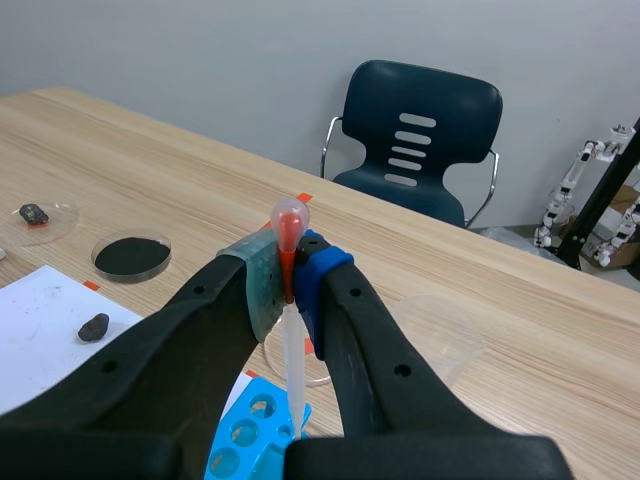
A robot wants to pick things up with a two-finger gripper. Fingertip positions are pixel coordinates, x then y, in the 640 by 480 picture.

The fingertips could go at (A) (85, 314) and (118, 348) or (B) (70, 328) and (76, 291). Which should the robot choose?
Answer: A

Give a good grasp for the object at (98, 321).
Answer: [[76, 317], [120, 348]]

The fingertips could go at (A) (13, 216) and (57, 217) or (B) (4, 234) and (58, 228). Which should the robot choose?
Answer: A

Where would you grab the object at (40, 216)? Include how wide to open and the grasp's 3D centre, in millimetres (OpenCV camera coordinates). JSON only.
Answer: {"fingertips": [[8, 220], [60, 215]], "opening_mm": 57, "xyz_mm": [-378, -26, 501]}

